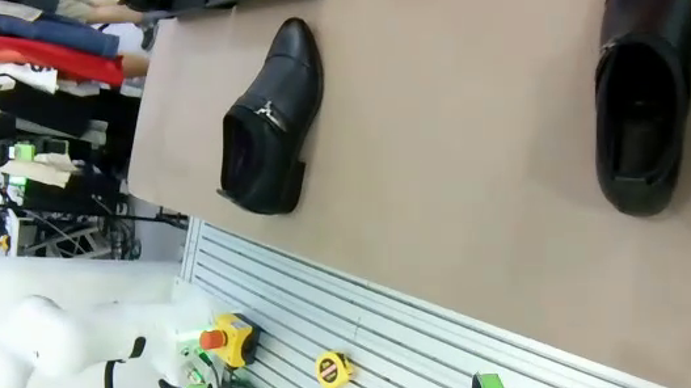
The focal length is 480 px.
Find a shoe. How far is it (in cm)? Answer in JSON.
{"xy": [266, 125], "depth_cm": 56.4}
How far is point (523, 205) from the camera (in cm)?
42.9
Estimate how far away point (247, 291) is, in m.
0.915
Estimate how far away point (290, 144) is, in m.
0.584
